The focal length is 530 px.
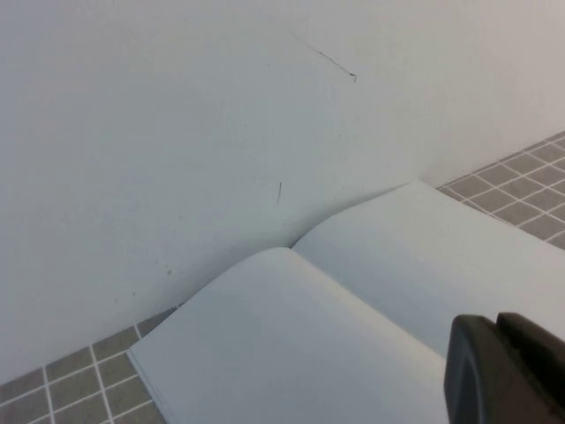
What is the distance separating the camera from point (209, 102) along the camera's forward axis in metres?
0.53

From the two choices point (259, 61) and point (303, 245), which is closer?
point (259, 61)

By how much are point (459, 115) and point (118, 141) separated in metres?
0.45

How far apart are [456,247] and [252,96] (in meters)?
0.29

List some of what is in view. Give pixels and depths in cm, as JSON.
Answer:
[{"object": "open book", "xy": [291, 354], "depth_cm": 51.3}]

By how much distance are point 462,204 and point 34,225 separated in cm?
51.8

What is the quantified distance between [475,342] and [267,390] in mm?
421

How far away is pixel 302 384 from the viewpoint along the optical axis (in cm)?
48.4

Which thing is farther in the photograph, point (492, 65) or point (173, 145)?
point (492, 65)

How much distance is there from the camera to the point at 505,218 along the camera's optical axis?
706 mm

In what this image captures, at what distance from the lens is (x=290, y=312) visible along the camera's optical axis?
559 mm

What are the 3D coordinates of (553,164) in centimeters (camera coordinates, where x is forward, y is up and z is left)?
(80.4, 8.1, -40.9)

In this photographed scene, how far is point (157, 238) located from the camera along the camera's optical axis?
584 millimetres

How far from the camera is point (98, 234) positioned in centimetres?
54.4

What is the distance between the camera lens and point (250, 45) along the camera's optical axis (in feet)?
1.70

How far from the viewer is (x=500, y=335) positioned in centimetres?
9.8

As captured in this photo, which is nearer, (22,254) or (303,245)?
(22,254)

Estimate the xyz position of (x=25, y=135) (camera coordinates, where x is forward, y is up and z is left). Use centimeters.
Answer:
(45.7, 7.1, 21.6)
